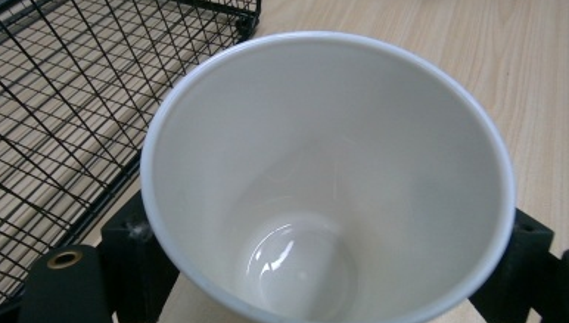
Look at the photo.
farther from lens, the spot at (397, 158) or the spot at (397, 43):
The spot at (397, 43)
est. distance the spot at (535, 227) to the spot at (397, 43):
21.8 cm
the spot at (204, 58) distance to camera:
24.4 cm
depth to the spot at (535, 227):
6.5 cm
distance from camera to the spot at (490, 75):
22.7 cm
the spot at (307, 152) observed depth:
9.7 cm
